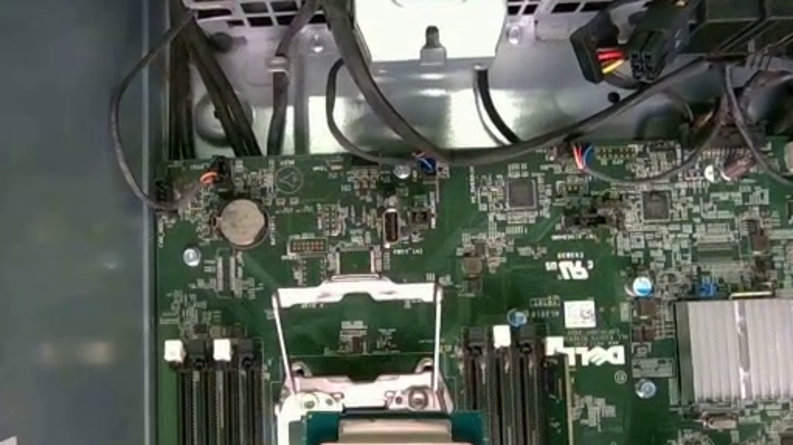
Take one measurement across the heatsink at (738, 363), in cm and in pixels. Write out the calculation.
Actual size ≈ 4.2 cm
Endpoints: (735, 300), (741, 402)
Apparent size = √((741 - 735)² + (402 - 300)²) = 102 px
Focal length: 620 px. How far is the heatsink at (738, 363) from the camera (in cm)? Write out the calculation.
Distance = focal length × actual size / apparent size = 620 × 4.2 / 102 = 25.5 cm
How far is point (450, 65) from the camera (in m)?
0.199
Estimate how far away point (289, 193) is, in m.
0.274
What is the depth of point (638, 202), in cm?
26.7
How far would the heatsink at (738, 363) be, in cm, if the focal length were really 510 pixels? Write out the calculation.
Distance = focal length × actual size / apparent size = 510 × 4.2 / 102 = 21.0 cm
